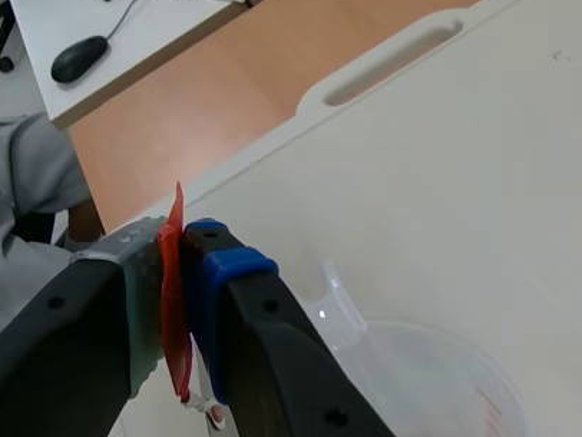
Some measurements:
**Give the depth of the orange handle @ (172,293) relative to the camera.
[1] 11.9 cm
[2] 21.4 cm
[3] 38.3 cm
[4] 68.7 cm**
1

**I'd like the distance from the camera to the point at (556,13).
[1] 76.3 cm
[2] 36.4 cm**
2

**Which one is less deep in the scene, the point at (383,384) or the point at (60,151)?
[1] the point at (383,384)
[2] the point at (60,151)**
1

